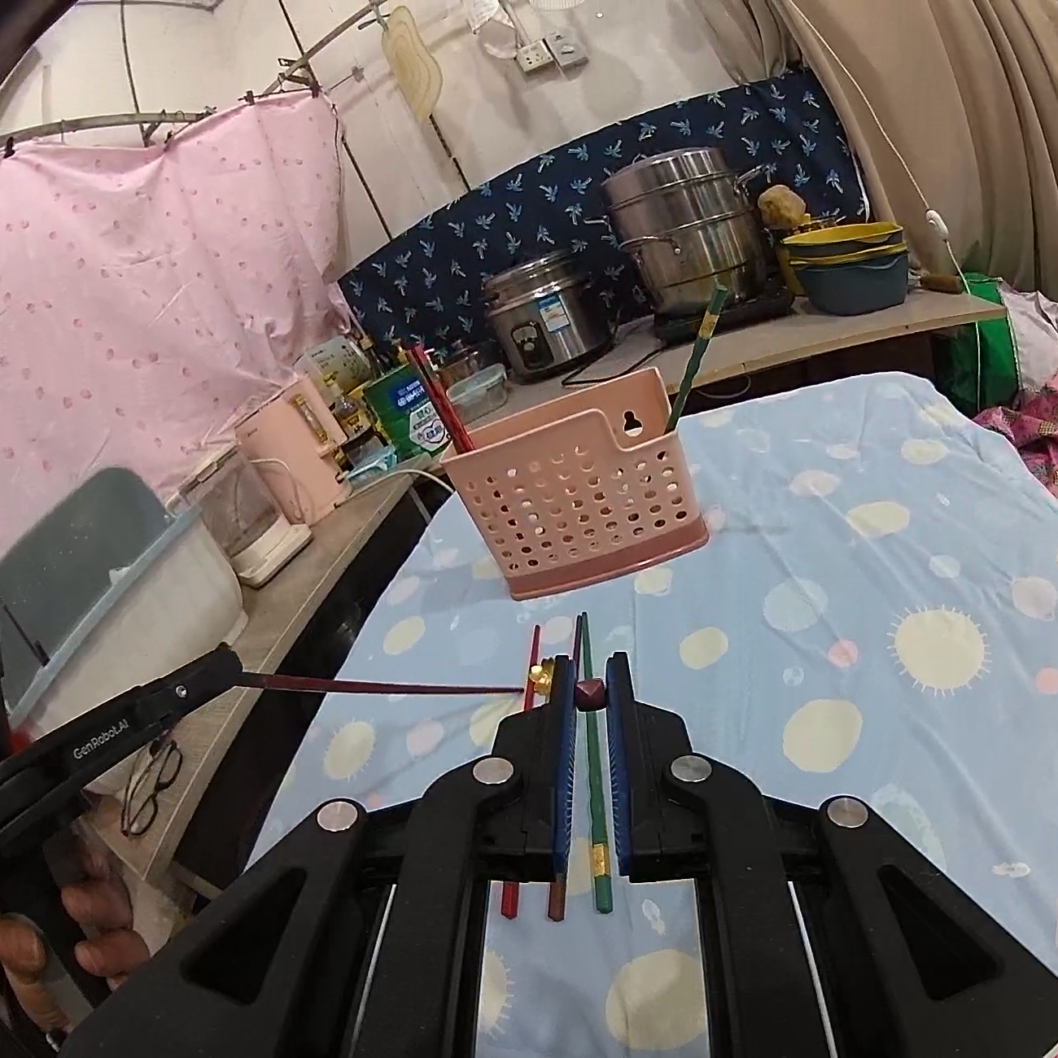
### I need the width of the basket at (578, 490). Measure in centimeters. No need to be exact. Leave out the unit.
18

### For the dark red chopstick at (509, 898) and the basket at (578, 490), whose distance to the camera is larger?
basket

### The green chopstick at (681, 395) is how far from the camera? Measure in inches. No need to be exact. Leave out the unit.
14

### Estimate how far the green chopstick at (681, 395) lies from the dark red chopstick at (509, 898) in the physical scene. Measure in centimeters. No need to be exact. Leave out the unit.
34

